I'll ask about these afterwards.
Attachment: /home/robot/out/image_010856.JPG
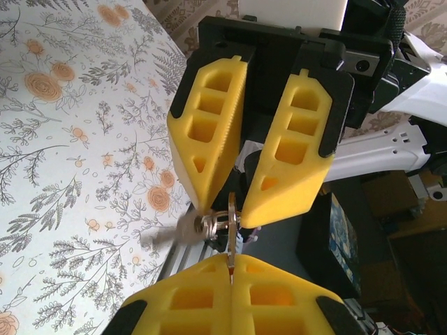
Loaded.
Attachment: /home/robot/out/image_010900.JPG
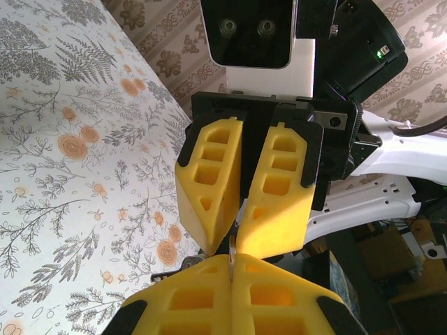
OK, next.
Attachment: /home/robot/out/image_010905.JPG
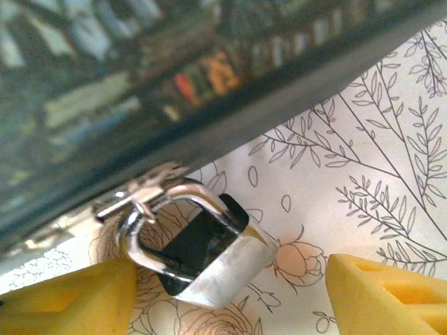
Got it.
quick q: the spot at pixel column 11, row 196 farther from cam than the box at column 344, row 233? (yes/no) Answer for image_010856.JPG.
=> no
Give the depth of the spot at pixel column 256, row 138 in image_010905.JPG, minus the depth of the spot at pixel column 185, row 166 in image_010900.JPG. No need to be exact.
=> -0.02 m
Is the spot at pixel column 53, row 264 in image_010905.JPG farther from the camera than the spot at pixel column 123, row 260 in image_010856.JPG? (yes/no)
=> no
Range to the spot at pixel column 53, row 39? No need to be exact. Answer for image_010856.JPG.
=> 0.36 m
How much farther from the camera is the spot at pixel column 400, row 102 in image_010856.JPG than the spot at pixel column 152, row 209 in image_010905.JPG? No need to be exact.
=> 0.20 m
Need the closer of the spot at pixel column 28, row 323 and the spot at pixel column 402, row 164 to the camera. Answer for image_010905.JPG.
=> the spot at pixel column 28, row 323
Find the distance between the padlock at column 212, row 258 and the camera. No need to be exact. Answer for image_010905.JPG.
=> 0.08 m
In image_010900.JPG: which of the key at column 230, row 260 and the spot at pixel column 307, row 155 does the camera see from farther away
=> the spot at pixel column 307, row 155
